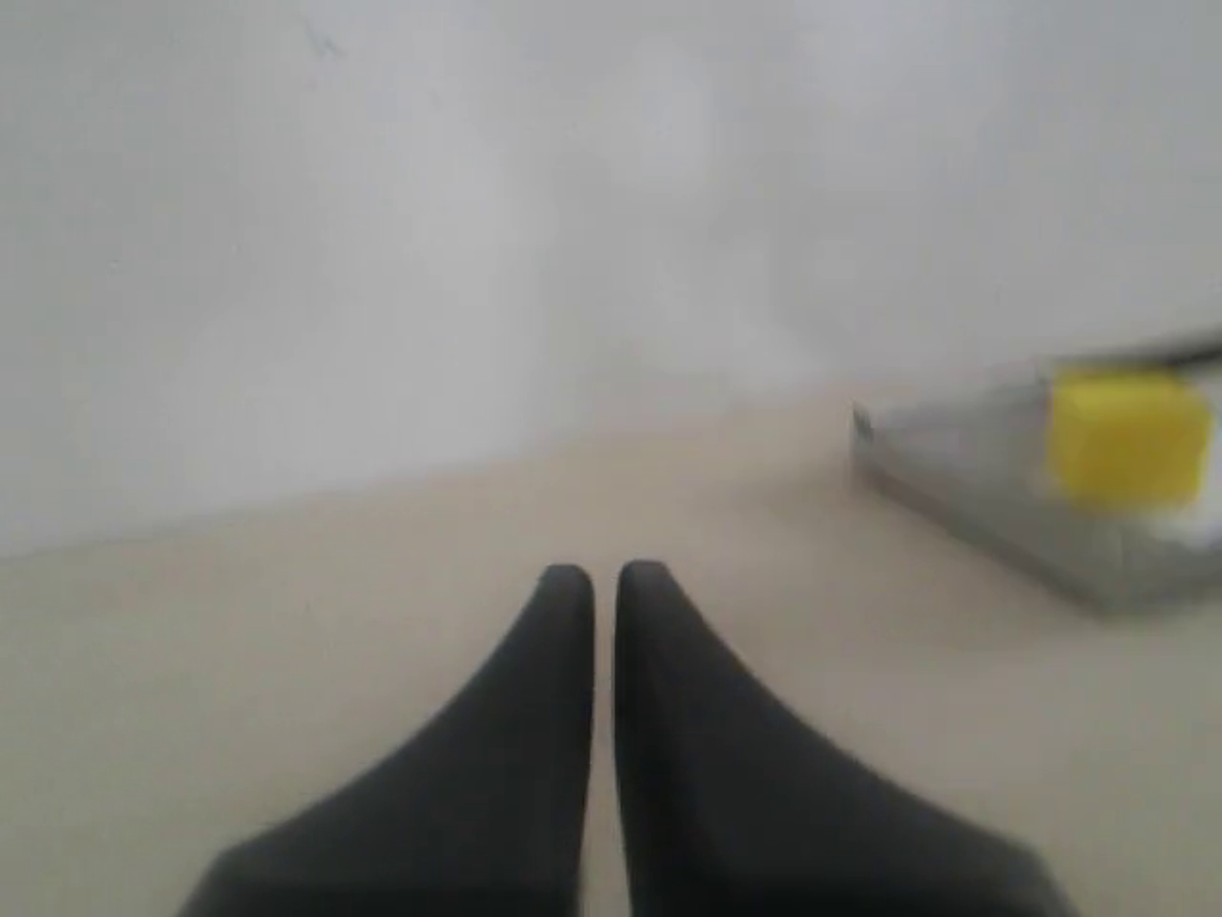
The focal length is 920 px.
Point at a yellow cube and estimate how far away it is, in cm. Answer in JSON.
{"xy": [1131, 430], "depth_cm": 48.0}
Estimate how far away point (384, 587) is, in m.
0.551
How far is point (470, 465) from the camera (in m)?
0.706
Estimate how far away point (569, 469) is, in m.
0.684
